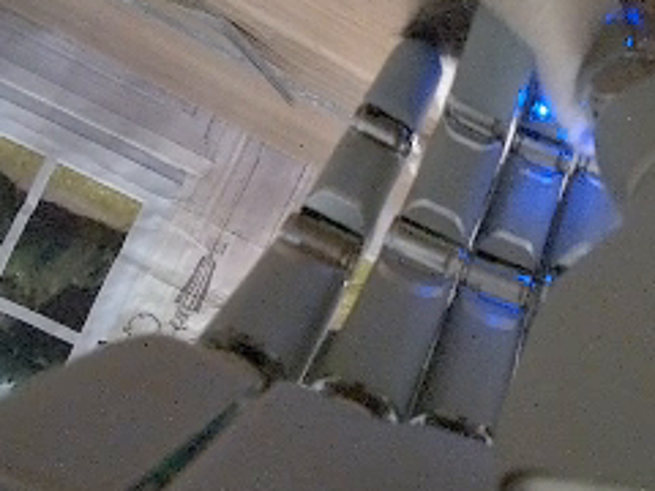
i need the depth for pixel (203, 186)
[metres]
0.630 m
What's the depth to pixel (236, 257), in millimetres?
620 mm
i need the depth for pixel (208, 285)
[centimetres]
62.2 cm
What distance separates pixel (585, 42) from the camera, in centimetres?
11.1 cm
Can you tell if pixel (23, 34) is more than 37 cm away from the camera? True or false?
true
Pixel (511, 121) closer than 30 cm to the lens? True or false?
true
